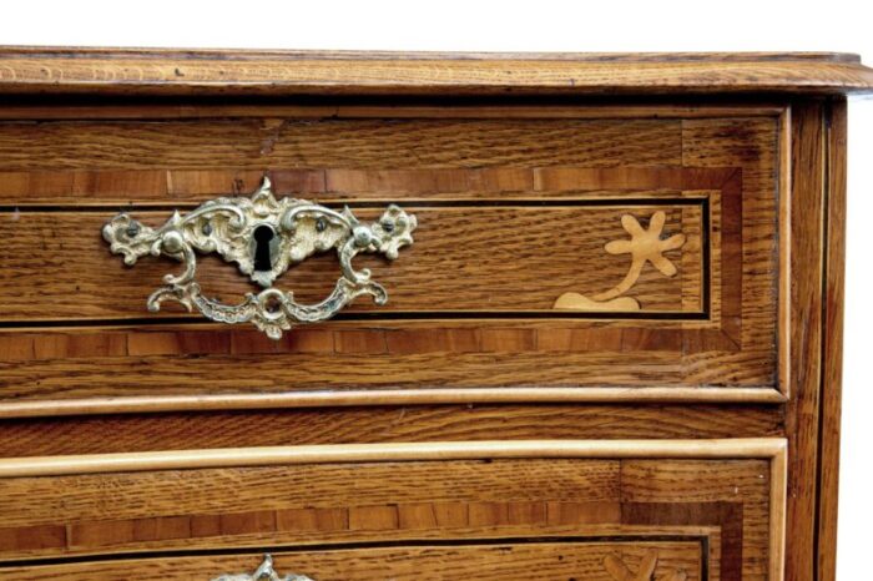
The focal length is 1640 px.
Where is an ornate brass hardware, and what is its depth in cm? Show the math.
Position in the image: (263, 254)
Endpoints: (114, 252), (410, 242)
Span in the image = sqrt((410 - 114)^2 + (252 - 242)^2) = 296 px
Physical span: about 15.8 cm
Depth = focal length * physical span / span in the image = 1640 * 15.8 / 296 = 87.5 cm
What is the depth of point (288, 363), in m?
0.894
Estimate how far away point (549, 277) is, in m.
0.890
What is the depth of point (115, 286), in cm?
87.5
